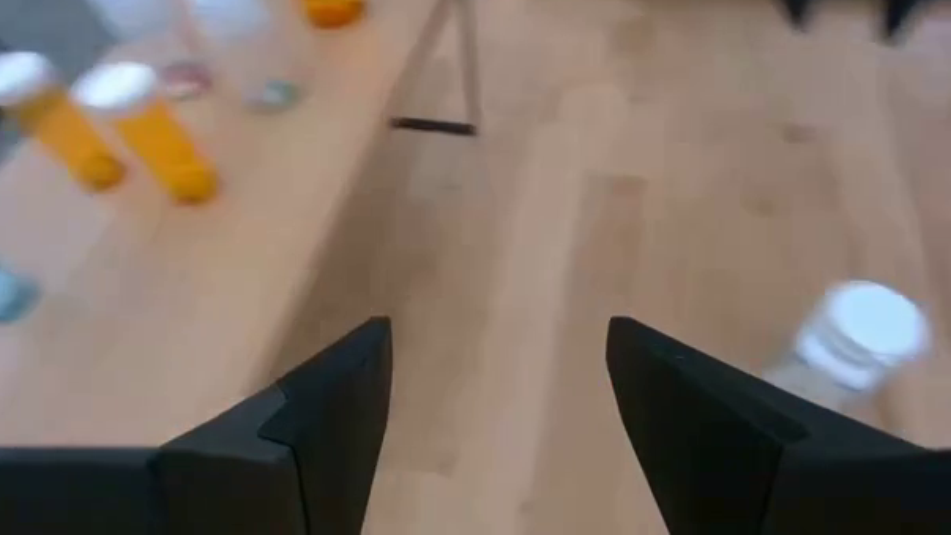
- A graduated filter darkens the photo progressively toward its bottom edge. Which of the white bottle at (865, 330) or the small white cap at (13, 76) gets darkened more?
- the white bottle
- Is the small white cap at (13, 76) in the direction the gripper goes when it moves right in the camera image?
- no
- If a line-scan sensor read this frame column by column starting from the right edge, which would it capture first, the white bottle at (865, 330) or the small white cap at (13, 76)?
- the white bottle
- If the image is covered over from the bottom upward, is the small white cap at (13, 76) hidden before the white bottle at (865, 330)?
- no
